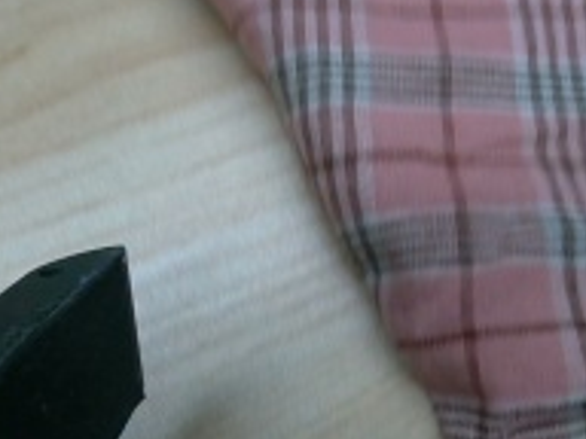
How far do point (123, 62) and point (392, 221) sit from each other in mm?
73

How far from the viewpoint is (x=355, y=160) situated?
11.1 cm

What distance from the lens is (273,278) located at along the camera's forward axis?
119 millimetres

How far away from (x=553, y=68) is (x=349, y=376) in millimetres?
67

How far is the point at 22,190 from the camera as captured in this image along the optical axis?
0.441 ft

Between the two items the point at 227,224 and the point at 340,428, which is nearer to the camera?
the point at 340,428

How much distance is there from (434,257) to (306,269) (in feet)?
0.09

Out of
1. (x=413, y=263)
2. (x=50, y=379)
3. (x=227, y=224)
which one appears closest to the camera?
(x=50, y=379)

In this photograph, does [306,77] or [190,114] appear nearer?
[306,77]

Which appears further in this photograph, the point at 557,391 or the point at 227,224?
the point at 227,224

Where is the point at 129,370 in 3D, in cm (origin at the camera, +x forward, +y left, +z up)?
(9.1, 2.2, -2.0)

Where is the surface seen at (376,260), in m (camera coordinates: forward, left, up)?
(0.108, -0.014, -0.007)

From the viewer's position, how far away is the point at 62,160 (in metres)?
0.14

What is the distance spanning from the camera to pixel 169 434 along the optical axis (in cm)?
10.9

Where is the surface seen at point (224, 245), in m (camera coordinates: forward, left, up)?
(0.124, 0.012, -0.005)

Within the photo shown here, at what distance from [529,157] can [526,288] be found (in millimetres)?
26

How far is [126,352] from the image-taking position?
9.1cm

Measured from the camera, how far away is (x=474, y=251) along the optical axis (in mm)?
101

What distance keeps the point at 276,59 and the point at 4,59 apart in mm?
64

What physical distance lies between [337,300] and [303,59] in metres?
0.04

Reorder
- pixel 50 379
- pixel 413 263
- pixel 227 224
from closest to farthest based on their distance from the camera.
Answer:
1. pixel 50 379
2. pixel 413 263
3. pixel 227 224

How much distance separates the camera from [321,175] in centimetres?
11.5

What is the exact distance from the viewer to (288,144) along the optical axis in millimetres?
132
